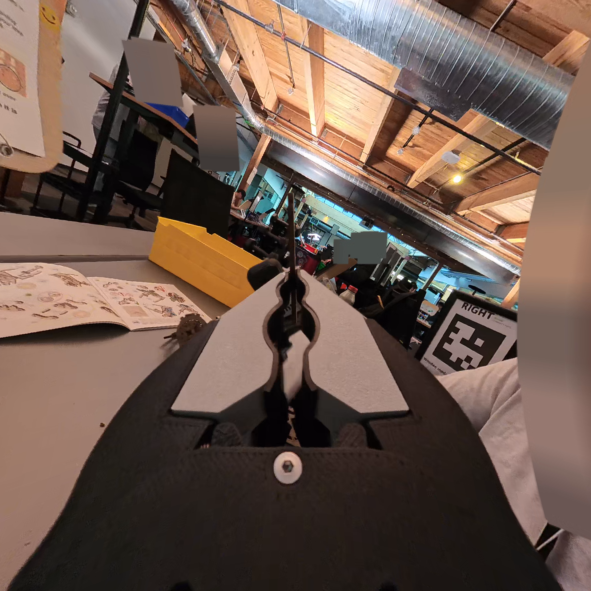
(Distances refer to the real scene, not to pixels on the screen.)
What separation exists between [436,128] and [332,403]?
532.1 centimetres

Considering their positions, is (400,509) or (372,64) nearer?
(400,509)

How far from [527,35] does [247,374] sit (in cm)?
386.4

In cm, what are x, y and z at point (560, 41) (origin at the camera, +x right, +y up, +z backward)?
(221.8, 212.5, -207.4)

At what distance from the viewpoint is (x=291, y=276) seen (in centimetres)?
12.7

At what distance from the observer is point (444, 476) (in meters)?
0.05

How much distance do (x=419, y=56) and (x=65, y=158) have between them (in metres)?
4.83

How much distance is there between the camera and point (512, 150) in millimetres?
3522

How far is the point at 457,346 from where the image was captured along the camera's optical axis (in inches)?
29.66

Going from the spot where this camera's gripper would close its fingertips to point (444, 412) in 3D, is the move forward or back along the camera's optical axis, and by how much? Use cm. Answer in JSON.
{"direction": "back", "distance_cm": 8.9}

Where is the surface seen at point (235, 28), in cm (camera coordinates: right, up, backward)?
(-89.0, 394.3, -366.6)

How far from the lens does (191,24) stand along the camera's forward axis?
132.97 inches

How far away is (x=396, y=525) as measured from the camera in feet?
0.14

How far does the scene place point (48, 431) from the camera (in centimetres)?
18.2

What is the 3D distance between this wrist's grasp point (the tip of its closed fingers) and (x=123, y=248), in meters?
0.57

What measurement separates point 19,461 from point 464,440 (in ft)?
0.82

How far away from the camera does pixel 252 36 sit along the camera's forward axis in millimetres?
4041

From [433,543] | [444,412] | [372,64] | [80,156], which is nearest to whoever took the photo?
[433,543]

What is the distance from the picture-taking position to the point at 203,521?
0.142 feet

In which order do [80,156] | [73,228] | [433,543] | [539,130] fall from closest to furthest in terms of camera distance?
[433,543]
[73,228]
[80,156]
[539,130]

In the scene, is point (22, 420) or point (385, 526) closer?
point (385, 526)

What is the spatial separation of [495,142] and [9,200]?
5706 millimetres

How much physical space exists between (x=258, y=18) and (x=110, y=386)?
539.4 centimetres

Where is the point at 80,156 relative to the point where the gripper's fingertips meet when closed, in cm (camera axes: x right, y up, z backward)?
(-156.9, 100.2, -165.7)

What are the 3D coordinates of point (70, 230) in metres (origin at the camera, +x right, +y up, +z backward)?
(-0.460, 0.133, -0.507)

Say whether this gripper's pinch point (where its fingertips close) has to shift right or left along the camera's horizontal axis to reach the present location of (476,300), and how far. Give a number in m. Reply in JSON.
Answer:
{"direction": "right", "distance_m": 0.540}

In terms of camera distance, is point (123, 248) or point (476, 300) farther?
point (476, 300)
